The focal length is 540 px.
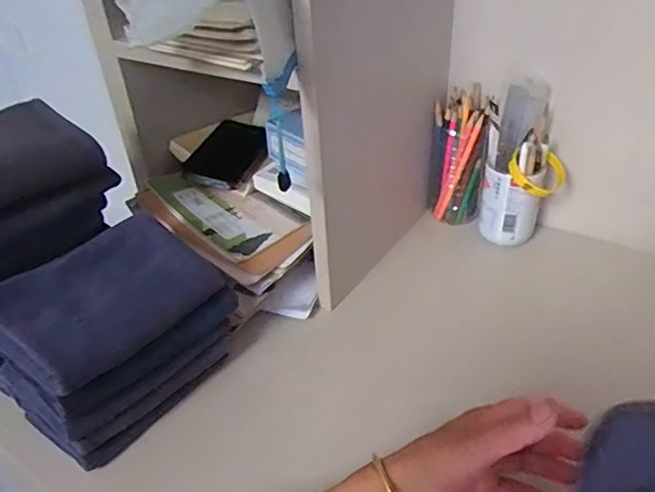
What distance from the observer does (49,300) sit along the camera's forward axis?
435mm

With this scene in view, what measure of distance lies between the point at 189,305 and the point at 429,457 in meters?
0.241

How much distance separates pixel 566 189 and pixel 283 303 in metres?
0.409

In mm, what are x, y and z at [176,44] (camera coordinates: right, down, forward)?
(-140, -186, 495)

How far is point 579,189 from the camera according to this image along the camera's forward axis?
0.737 meters

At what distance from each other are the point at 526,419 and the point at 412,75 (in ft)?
1.347

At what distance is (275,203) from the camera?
0.655 metres

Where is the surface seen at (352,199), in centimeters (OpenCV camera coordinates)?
(2.9, -5.4, 62.0)

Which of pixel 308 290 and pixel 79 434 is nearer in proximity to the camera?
pixel 79 434

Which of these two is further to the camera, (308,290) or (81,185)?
(308,290)

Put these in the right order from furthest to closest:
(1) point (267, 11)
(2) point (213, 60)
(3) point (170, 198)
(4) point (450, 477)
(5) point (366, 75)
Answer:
(3) point (170, 198) → (5) point (366, 75) → (2) point (213, 60) → (1) point (267, 11) → (4) point (450, 477)

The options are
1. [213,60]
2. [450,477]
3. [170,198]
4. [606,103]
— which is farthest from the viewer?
[606,103]

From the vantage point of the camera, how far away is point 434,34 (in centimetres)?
61.2

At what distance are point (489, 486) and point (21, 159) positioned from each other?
0.475m

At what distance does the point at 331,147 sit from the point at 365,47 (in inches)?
4.02

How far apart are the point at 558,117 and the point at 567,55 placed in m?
0.076

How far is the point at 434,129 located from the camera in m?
0.681

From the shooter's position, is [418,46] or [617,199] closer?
[418,46]

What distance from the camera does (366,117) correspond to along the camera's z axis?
1.897ft

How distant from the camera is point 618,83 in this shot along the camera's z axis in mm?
691

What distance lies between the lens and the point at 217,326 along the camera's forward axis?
1.613 ft

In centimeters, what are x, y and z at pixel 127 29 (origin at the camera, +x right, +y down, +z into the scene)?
(-19.2, -20.8, 51.2)

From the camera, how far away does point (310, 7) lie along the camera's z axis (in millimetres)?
422
